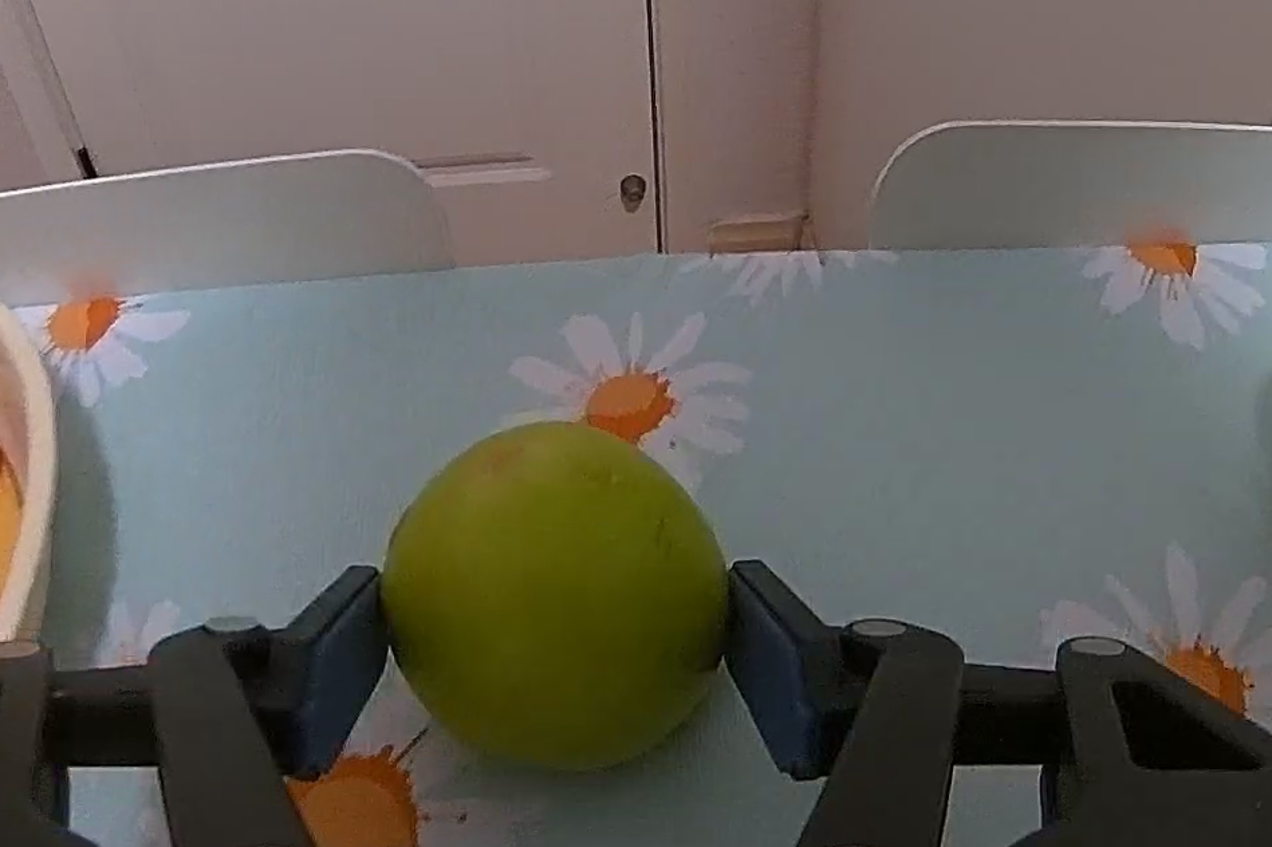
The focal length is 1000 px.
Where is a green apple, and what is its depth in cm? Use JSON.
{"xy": [556, 597], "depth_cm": 12.7}
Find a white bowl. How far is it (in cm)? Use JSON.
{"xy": [24, 426], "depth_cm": 18.3}
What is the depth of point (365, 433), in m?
0.212
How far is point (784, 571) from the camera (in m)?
0.179
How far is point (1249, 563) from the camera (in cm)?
16.5
